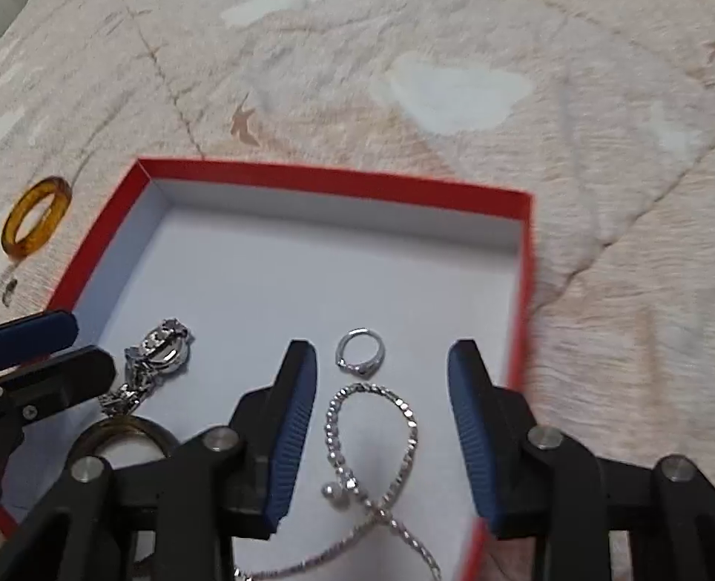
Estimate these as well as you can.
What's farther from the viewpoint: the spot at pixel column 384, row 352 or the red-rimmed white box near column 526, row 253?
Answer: The spot at pixel column 384, row 352 lies farther out.
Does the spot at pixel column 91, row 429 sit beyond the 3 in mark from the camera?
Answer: Yep
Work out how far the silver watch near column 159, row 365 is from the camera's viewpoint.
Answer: Roughly 19.8 cm from the viewpoint.
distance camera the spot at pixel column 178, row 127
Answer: Approximately 29.6 cm.
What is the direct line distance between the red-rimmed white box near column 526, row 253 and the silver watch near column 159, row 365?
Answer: About 16.7 cm, straight-line.
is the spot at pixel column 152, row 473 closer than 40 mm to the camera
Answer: Nope
